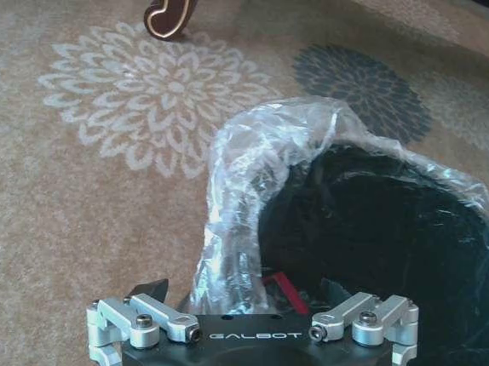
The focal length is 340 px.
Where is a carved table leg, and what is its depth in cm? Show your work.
Location: (166, 14)
Edges: (143, 20), (188, 20)
Size in the image = 188 − 143 = 45 px
Actual size ≈ 9.6 cm
Depth = focal length × actual size ÷ size in the image = 340 × 9.6 ÷ 45 = 72.5 cm
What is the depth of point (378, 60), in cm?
95.1
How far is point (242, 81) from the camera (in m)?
0.714
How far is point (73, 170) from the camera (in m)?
0.480
